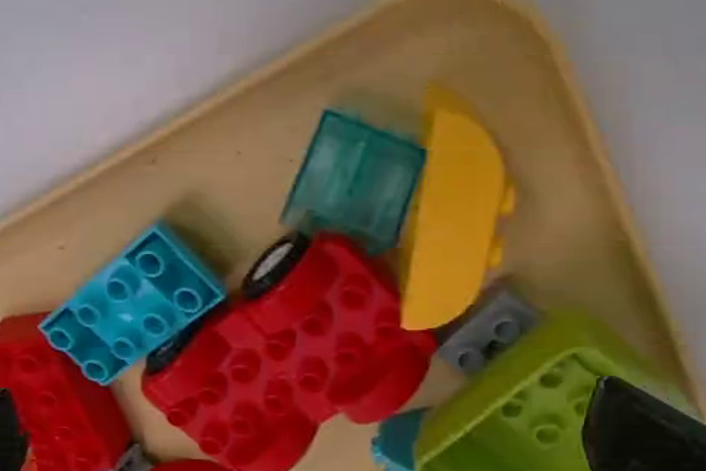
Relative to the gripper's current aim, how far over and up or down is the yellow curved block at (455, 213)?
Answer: I'd say 4 cm to the right and 0 cm up.
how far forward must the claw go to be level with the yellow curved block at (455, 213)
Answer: The yellow curved block at (455, 213) is 7 cm ahead.
